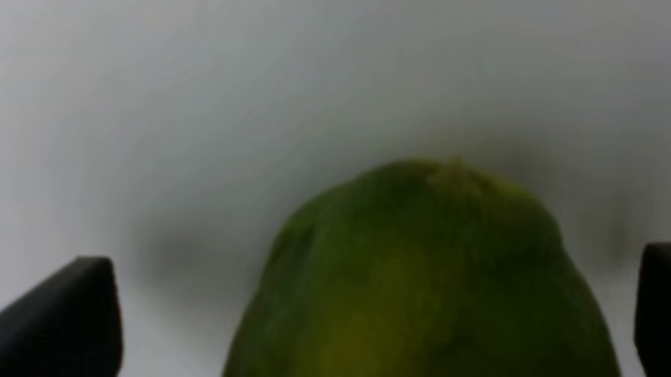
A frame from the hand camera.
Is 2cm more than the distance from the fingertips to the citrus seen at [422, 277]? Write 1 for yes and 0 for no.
0

